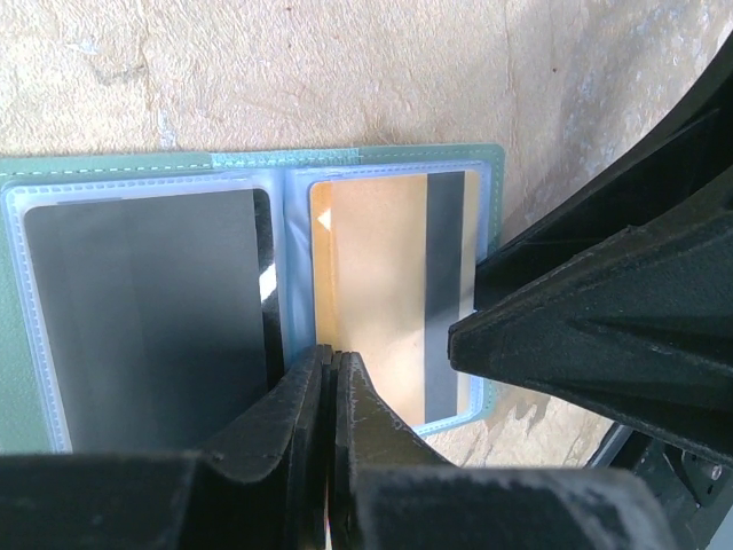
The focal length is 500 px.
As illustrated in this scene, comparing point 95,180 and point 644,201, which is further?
point 644,201

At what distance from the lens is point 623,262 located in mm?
109

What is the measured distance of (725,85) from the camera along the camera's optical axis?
0.124 metres

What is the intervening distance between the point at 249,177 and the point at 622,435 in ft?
0.796

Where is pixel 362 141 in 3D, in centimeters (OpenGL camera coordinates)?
(-0.1, 4.0, -14.9)

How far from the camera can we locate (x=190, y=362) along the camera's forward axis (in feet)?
0.423

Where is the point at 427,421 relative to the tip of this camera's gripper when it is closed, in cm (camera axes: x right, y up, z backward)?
(3.1, -2.6, -2.5)

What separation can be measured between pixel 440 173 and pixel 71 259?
4.04 inches

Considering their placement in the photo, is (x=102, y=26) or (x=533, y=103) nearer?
(x=102, y=26)

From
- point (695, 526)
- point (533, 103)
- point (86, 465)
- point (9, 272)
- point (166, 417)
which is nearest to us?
point (86, 465)

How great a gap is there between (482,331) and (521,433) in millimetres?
108

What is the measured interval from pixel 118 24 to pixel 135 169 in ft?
0.106

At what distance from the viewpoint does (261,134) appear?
0.133 meters

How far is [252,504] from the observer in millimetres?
44

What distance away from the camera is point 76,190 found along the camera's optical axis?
0.111m

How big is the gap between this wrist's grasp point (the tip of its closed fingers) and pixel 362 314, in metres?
0.016

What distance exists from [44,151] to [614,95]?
0.203 m

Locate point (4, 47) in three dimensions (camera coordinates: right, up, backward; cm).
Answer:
(-7.6, 4.8, -10.2)

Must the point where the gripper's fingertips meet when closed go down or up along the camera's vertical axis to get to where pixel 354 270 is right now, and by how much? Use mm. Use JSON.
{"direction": "up", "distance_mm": 26}

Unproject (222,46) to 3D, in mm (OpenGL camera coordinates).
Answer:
(-36, 58, -124)

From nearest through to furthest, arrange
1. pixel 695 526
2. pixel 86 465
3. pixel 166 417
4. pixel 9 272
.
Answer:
1. pixel 86 465
2. pixel 9 272
3. pixel 166 417
4. pixel 695 526

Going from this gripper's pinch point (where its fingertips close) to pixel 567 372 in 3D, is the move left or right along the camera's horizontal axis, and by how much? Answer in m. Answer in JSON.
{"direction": "right", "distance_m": 0.062}

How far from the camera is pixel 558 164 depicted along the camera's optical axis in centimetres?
19.5

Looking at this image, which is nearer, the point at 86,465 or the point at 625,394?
the point at 86,465

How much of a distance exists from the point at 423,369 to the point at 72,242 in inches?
4.29

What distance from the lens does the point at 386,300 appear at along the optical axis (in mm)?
153

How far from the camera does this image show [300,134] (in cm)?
13.9
